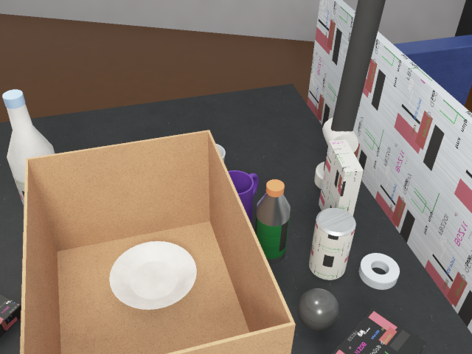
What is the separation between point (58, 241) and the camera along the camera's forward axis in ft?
3.055

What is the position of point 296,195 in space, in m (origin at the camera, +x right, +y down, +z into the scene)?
(0.129, 0.040, 1.079)

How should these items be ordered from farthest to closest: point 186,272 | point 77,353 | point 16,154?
point 186,272 → point 16,154 → point 77,353

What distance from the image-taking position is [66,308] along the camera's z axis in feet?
2.790

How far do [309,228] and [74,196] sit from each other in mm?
447

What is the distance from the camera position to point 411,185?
1.041 meters

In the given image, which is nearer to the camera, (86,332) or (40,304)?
(40,304)

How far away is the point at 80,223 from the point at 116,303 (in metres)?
0.163

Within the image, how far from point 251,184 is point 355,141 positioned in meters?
0.224

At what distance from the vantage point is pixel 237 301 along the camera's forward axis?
86.7cm

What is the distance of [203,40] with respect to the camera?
10.803ft

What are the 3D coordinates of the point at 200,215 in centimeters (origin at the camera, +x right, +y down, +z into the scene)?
(-7.0, 7.5, 99.4)

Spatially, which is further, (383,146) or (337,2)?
(337,2)

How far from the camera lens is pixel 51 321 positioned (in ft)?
2.490

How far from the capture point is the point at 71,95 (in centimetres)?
275.9

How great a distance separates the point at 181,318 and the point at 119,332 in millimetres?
101

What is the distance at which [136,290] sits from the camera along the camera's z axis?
2.872ft
